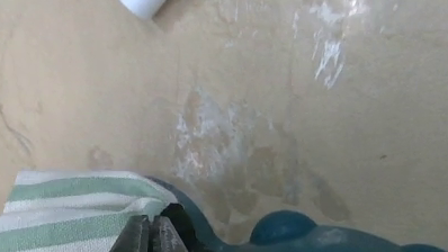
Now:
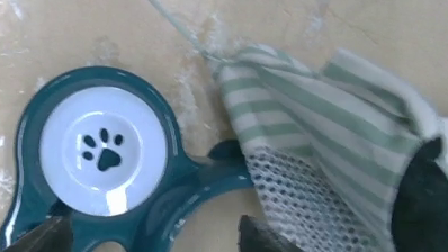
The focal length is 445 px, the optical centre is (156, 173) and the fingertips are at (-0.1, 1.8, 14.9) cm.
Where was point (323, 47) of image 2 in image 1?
[354, 80]
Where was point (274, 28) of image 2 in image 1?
[274, 79]
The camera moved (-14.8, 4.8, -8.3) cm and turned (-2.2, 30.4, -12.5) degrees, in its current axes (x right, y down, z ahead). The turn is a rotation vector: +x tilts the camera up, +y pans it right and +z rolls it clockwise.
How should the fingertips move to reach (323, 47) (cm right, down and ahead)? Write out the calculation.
Same point in image 1: (354, 80)
Lens distortion: small
Corrected for the turn = (354, 80) rotated by (2.2, -30.4, 12.5) degrees = (124, 88)
Shift in x = 124 − 323 = -199 px
Pixels from centre = 124 − 156 = -32 px
Depth = (focal length × move right − pixels from centre × move ahead) ÷ shift = (445 × (-14.8) − (-32) × (-8.3)) ÷ (-199) = (-6586 − 265.6) ÷ (-199) = -6851.6 ÷ (-199) = 34.4 cm
Right of the camera ≈ 13.1 cm
Down from the camera ≈ -9.8 cm
From the fingertips = (right, down, depth) − fingertips = (13.1, -9.8, 34.4) − (-0.1, 1.8, 14.9) = (13.2, -11.6, 19.5) cm
Between the fingers? no
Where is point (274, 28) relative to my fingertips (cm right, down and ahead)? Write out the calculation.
Same point in image 1: (274, 79)
Lens distortion: small
Corrected for the turn = (274, 79) rotated by (2.2, -30.4, 12.5) degrees = (54, 63)
Shift in x = 54 − 274 = -220 px
Pixels from centre = 54 − 156 = -102 px
Depth = (focal length × move right − pixels from centre × move ahead) ÷ shift = (445 × (-14.8) − (-102) × (-8.3)) ÷ (-220) = (-6586 − 846.6) ÷ (-220) = -7432.6 ÷ (-220) = 33.8 cm
Right of the camera = (x − centre x) × depth ÷ focal length = (274 − 156) × 33.8 ÷ 445 = 9.0 cm
Down from the camera = (y − centre y) × depth ÷ focal length = (28 − 173) × 33.8 ÷ 445 = -11.0 cm
From the fingertips = (right, down, depth) − fingertips = (9.0, -11.0, 33.8) − (-0.1, 1.8, 14.9) = (9.1, -12.8, 18.9) cm
Between the fingers? no
